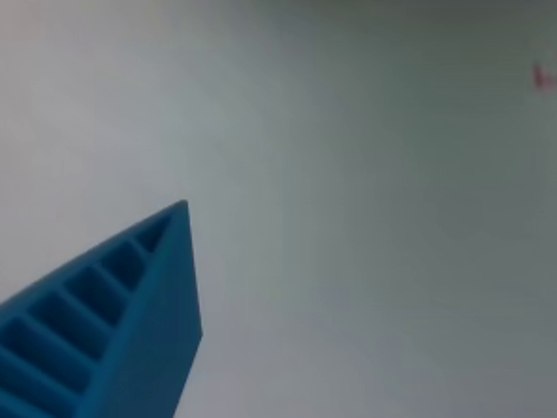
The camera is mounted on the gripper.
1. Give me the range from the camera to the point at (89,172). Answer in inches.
13.7
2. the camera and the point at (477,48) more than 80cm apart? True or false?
false
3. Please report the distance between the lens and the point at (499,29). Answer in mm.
316
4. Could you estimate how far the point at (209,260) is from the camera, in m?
0.355
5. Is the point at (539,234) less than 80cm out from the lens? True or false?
true
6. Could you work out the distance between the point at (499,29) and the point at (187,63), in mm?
90
